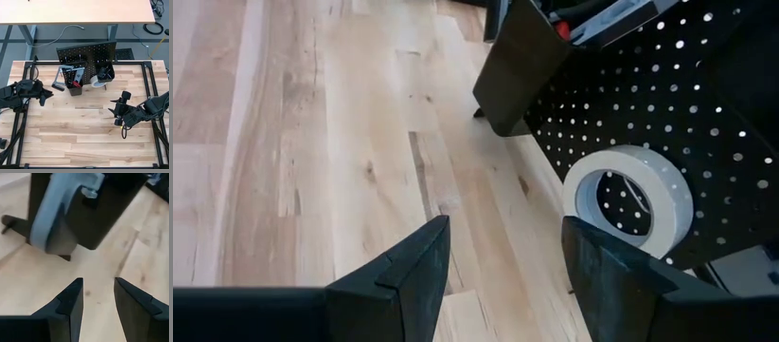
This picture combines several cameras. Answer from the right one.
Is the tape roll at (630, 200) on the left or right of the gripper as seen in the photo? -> Right
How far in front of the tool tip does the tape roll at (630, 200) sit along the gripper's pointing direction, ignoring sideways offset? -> Roughly 184 millimetres
